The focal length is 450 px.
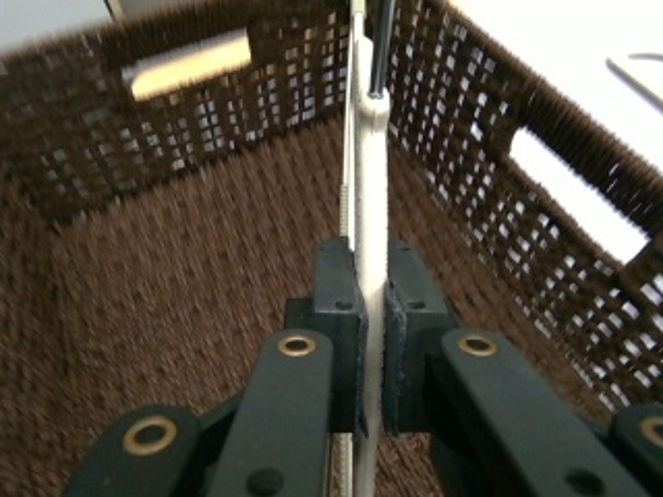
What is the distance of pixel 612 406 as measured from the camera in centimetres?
24.1

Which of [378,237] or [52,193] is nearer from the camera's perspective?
[378,237]

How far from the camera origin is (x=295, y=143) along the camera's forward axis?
336 mm

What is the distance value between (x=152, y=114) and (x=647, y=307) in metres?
0.286

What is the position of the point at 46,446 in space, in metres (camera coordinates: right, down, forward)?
(-0.122, 0.085, 0.186)

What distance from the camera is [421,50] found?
269mm

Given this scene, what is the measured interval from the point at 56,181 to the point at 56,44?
0.089m

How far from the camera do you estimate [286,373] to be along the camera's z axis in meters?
0.065

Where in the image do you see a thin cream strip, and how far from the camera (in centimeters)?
(371,156), 8.5 centimeters

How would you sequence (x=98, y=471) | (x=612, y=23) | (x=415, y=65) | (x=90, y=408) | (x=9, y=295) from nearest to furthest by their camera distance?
(x=98, y=471) → (x=9, y=295) → (x=90, y=408) → (x=415, y=65) → (x=612, y=23)

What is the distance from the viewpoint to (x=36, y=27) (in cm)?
113.6

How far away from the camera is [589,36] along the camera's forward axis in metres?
0.415

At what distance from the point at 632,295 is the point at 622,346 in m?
0.033

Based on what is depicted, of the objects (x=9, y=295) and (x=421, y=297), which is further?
(x=9, y=295)

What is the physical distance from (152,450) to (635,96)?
0.444 m

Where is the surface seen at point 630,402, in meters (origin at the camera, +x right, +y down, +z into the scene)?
(0.151, 0.078, 0.230)

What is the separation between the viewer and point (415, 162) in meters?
0.323

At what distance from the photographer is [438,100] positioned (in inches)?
10.79
